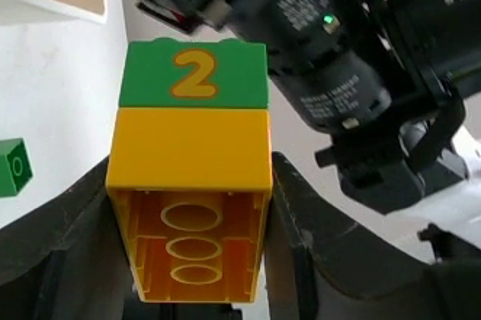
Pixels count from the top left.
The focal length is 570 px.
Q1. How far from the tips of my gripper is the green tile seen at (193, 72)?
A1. Approximately 3.3 cm.

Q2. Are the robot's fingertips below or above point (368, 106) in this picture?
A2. Below.

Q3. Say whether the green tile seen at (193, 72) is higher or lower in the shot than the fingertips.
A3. Higher.

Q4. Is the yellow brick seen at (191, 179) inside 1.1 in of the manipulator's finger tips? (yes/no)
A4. No.

